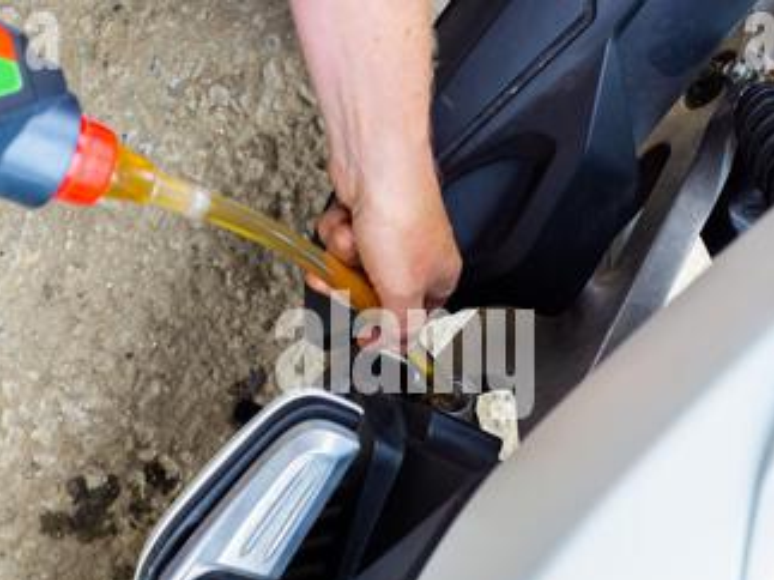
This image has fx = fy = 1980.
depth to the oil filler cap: 3 feet
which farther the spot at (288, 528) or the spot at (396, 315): the spot at (396, 315)
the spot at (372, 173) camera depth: 4 feet
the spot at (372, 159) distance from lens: 4 feet
